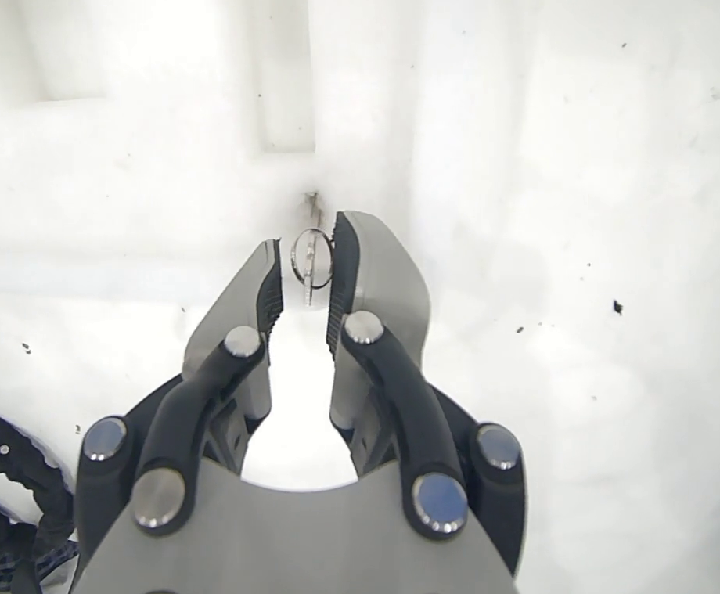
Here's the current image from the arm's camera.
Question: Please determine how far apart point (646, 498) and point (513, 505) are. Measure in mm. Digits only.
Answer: 267

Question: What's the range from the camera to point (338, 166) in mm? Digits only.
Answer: 149

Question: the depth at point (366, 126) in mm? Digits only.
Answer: 140

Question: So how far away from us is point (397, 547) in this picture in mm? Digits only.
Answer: 61

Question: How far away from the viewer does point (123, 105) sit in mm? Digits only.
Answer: 133

